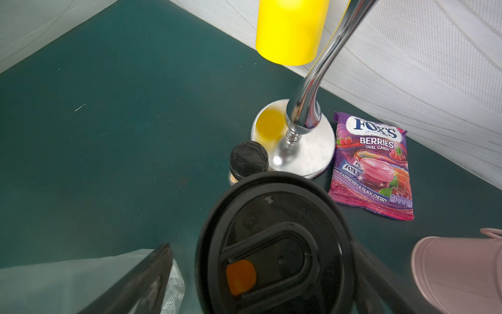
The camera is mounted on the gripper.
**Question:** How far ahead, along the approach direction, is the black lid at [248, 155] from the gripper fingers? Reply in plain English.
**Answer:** Projected onto the approach axis, the distance from the fingertips to the black lid at [248, 155] comes to 0.110 metres.

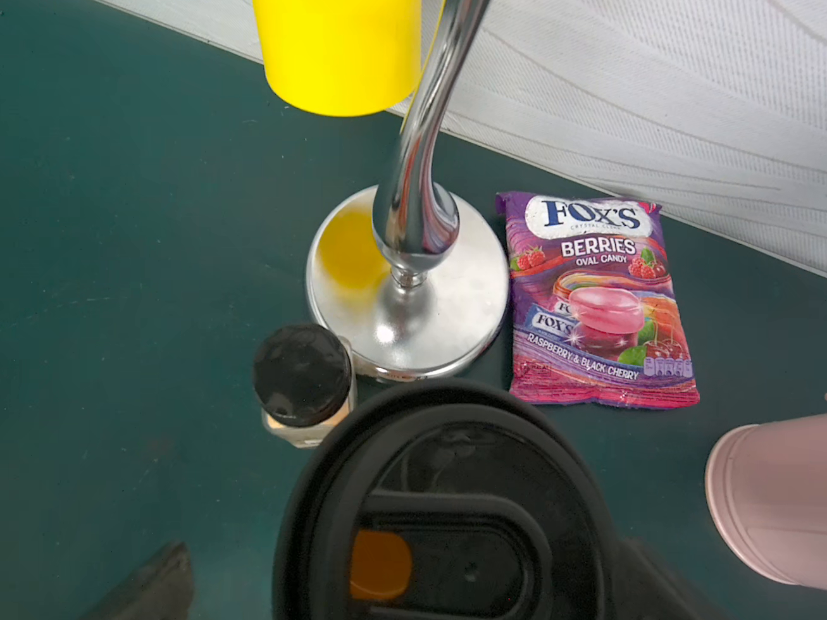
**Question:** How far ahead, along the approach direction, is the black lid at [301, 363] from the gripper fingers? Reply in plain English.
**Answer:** Projected onto the approach axis, the distance from the fingertips to the black lid at [301, 363] comes to 0.101 metres.

